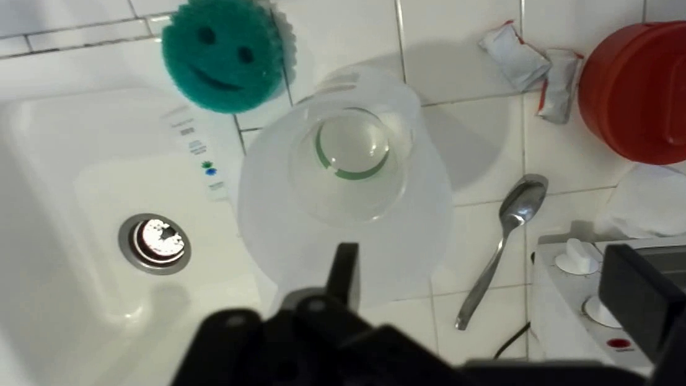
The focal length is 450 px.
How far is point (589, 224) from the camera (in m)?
0.500
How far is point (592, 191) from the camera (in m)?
0.483
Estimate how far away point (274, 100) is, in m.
0.434
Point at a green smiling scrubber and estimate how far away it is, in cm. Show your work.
Location: (221, 41)
Edge pixels: (168, 71), (278, 34)
Span in pixels = √((278 − 168)² + (71 − 34)²) = 116 px
Actual span ≈ 9.6 cm
Distance = focal length × actual span / span in pixels = 450 × 9.6 / 116 = 37.2 cm
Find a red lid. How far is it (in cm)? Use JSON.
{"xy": [676, 77], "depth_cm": 36.8}
